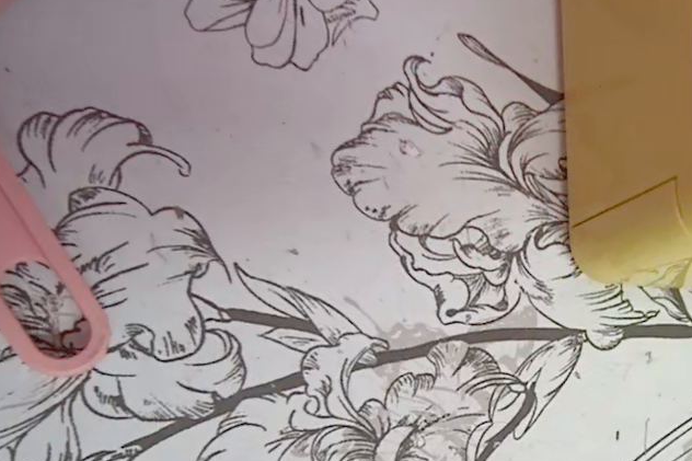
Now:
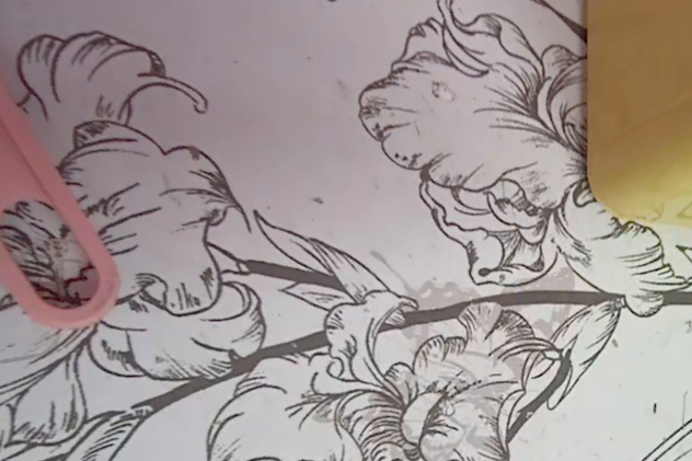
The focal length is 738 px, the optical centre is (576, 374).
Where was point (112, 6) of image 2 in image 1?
[103, 83]
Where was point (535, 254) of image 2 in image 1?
[500, 294]
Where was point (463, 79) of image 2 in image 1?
[428, 136]
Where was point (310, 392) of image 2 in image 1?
[288, 429]
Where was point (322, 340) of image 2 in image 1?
[299, 380]
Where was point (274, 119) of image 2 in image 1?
[252, 180]
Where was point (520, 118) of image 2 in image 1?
[483, 170]
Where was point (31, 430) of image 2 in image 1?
out of view
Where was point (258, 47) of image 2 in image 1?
[238, 115]
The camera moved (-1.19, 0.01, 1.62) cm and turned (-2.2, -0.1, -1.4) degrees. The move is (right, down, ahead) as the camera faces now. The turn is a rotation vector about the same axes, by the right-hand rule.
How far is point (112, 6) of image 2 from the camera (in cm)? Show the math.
In image 1: (103, 83)
Lens distortion: small, but non-square pixels can throw off triangulation
Depth by eye ≈ 17.6 cm
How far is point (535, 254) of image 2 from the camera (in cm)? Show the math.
In image 1: (500, 294)
Lens distortion: small, but non-square pixels can throw off triangulation
Depth by eye ≈ 23.1 cm
